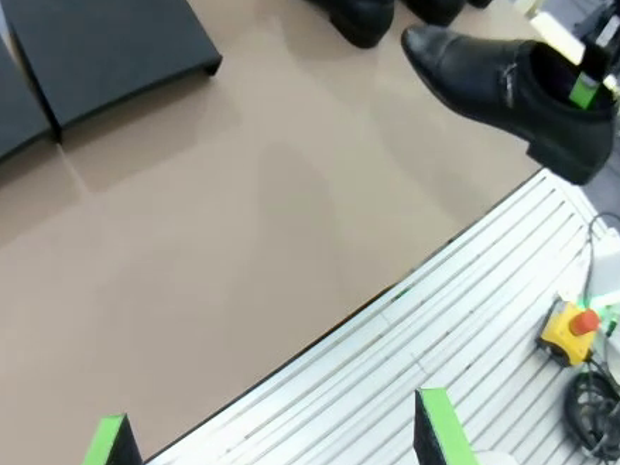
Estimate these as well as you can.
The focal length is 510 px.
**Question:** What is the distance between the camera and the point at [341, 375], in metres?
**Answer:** I'd say 0.688 m.

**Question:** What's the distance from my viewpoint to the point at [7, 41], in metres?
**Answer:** The depth is 0.584 m.

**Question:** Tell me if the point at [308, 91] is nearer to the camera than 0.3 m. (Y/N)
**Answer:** N.

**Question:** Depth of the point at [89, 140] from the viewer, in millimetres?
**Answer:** That's 579 mm.

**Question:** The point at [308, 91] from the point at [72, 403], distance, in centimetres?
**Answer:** I'd say 49.3 cm.

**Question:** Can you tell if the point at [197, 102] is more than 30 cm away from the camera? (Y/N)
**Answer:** Y.

